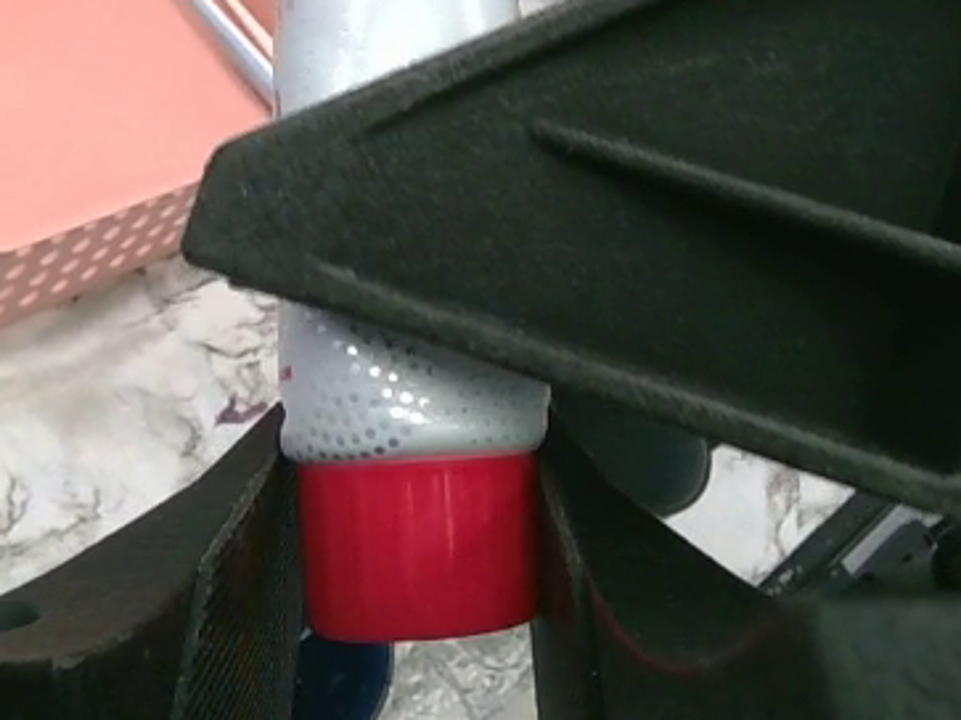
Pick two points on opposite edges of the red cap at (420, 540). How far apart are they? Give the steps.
Physical span ≈ 2.0 cm
Opposite edges: (417, 461), (425, 638)
Span in pixels = √((425 - 417)² + (638 - 461)²) = 177 px
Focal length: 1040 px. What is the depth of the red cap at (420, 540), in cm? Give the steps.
Distance = focal length · physical span / span in pixels = 1040 · 2.0 / 177 = 11.8 cm
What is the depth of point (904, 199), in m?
0.111
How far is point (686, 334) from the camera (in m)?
0.110
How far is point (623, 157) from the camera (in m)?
0.105
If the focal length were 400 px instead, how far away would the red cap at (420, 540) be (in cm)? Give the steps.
Distance = focal length · physical span / span in pixels = 400 · 2.0 / 177 = 4.5 cm
